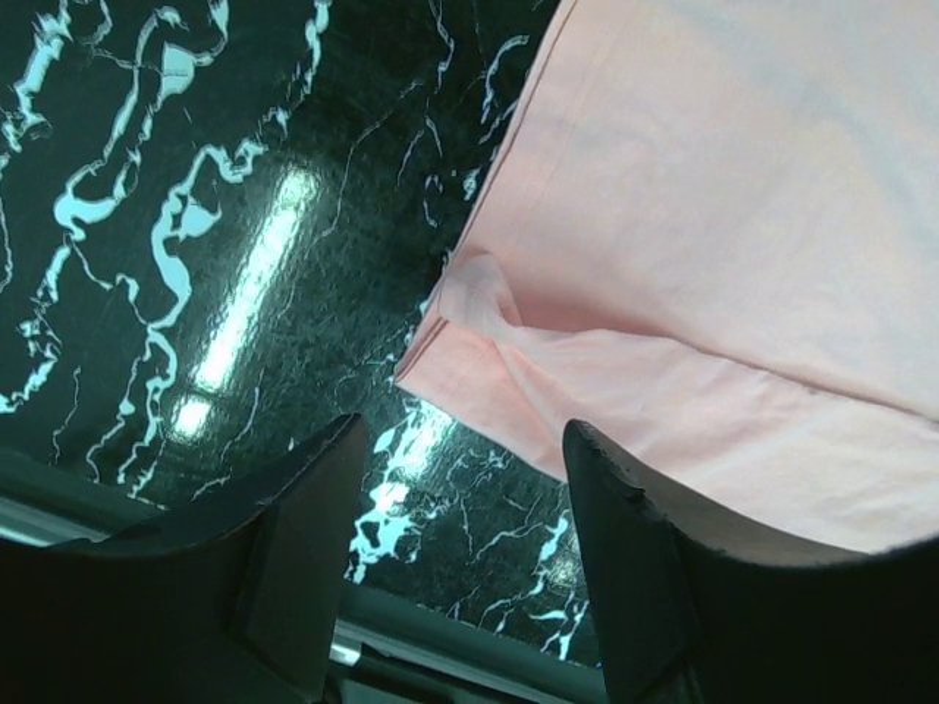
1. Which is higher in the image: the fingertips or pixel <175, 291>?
Pixel <175, 291>.
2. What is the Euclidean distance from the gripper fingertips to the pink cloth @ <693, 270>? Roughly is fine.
Roughly 20 cm.
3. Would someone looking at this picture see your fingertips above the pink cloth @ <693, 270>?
No.
